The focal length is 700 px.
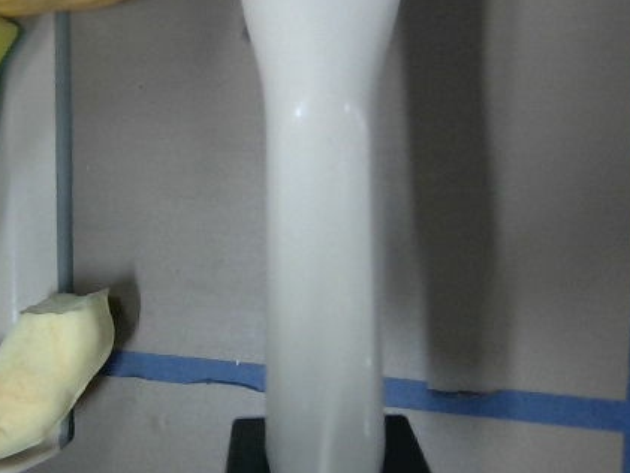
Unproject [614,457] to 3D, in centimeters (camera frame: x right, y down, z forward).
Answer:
(9.2, 6.8, 22.2)

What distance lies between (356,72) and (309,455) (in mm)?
73

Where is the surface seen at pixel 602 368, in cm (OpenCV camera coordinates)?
(8.8, 4.0, 22.0)

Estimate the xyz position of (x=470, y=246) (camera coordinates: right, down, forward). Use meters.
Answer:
(0.049, 0.003, 0.224)

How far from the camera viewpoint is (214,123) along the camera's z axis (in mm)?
236

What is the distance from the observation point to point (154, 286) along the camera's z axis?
24.8 centimetres

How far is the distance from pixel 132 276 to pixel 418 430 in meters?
0.11

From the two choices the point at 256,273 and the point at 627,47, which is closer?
the point at 627,47

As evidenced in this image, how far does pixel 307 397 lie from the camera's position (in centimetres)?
13.2

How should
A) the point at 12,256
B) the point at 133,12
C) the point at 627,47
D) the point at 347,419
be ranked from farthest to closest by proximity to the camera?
the point at 12,256, the point at 133,12, the point at 627,47, the point at 347,419

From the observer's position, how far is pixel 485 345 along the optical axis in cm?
22.7

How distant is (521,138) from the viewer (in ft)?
0.71

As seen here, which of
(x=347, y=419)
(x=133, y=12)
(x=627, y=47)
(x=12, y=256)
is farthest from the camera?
(x=12, y=256)

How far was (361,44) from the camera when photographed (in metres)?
0.13

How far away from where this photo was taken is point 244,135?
0.770 ft

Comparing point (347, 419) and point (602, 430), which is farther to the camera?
point (602, 430)

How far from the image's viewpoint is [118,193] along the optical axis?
247 mm

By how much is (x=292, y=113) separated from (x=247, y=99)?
0.10 metres

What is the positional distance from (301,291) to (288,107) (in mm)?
36

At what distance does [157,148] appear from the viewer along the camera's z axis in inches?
9.52

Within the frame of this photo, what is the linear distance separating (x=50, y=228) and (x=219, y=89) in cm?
8.4

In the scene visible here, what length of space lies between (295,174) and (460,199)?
0.339 ft
